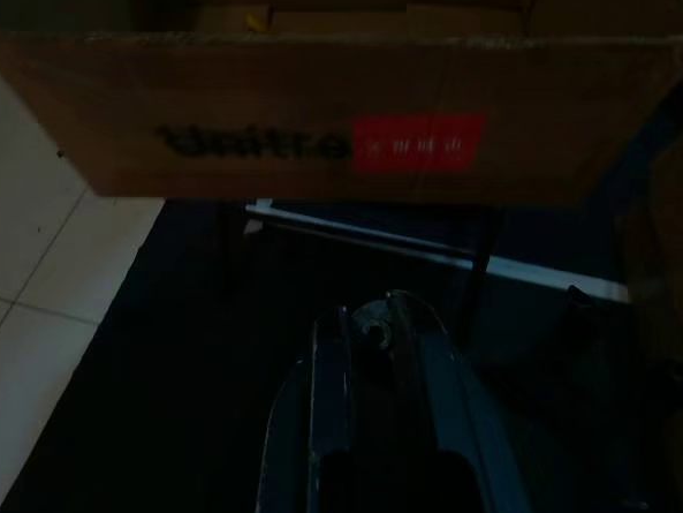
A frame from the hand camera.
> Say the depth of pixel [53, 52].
The depth is 252 millimetres.
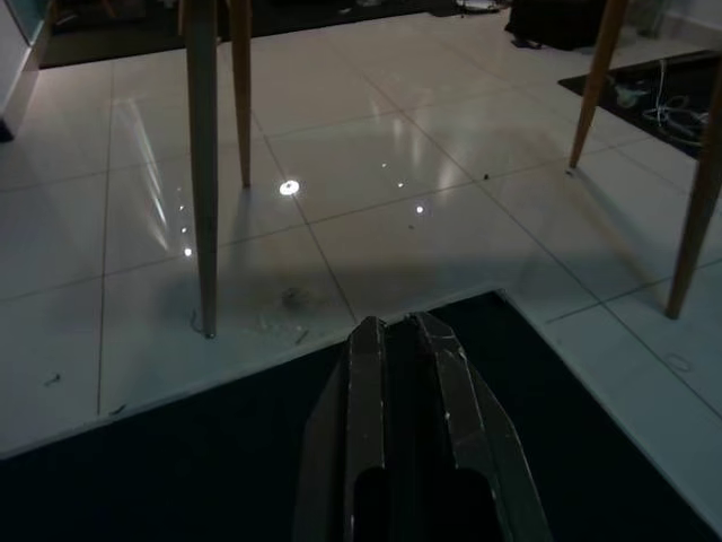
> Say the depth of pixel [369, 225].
The depth is 1179 millimetres.
